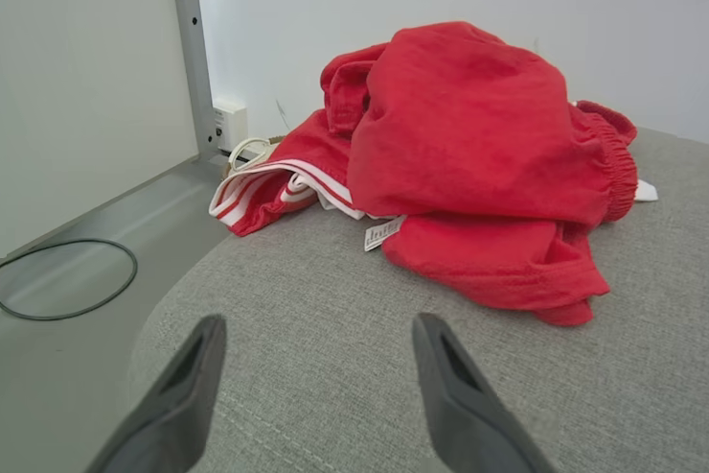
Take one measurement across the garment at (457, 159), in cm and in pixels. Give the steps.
Physical size: about 21.3 cm
Edge pixels: (310, 117), (629, 208)
Size in pixels = sqrt((629 - 310)^2 + (208 - 117)^2) = 332 px
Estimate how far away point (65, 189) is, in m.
0.687
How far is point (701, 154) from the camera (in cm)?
33.9
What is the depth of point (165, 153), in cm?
83.8
